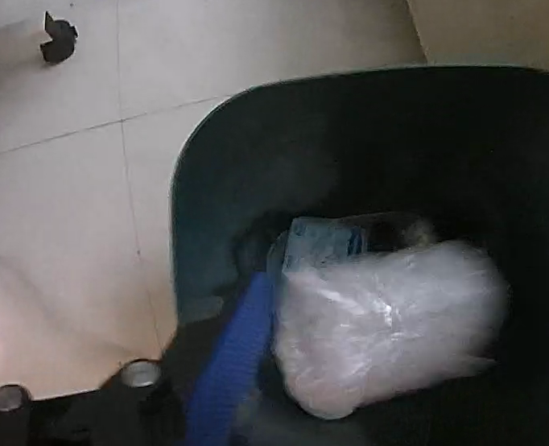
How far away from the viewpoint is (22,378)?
0.493 m

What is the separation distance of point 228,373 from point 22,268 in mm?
497

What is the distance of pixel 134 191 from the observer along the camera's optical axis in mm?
510

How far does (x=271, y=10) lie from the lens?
534 millimetres

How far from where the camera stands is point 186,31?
53.6cm

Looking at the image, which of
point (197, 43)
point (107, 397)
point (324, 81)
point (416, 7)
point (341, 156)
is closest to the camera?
point (107, 397)

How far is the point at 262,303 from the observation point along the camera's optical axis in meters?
0.114

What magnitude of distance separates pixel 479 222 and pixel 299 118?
0.219m

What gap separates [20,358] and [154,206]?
0.242 meters

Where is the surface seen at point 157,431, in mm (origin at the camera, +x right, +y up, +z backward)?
(-21, -34, -75)

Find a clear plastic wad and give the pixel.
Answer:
(385, 332)

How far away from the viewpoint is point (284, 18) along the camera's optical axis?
1.742ft

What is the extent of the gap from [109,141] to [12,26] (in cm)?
18.9

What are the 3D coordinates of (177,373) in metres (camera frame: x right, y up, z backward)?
(-0.019, -0.027, -0.087)

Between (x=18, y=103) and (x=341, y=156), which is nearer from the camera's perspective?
(x=341, y=156)

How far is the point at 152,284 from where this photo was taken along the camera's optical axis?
0.495 metres

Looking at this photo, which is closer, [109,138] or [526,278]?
[526,278]

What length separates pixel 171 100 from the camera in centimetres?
52.4
